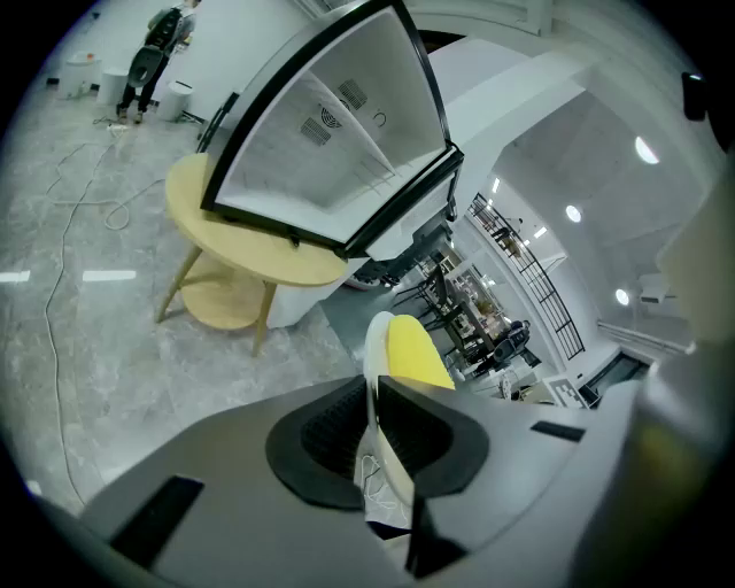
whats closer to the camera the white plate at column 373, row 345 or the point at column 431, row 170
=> That's the white plate at column 373, row 345.
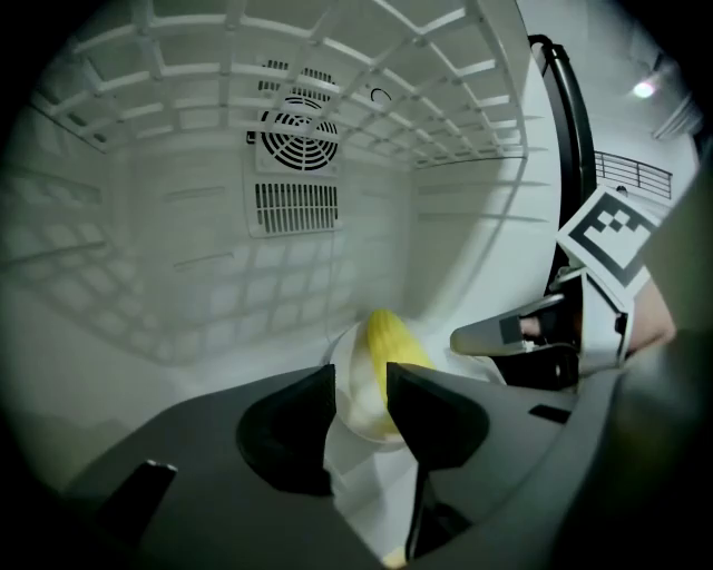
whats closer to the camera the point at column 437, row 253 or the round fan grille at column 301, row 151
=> That's the round fan grille at column 301, row 151.
